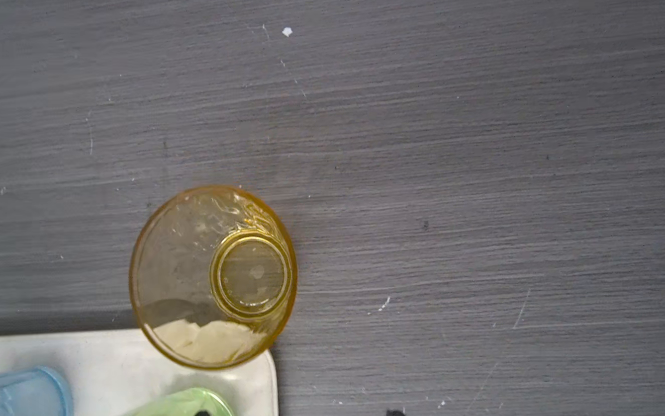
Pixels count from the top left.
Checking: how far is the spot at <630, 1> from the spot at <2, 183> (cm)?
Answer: 49.7
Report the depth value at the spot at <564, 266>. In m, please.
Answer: 0.245
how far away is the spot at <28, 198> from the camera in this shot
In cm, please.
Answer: 25.2
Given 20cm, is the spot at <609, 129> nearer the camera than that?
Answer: nope
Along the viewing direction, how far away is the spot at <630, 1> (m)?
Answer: 0.275
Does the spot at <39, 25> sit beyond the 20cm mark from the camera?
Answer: yep
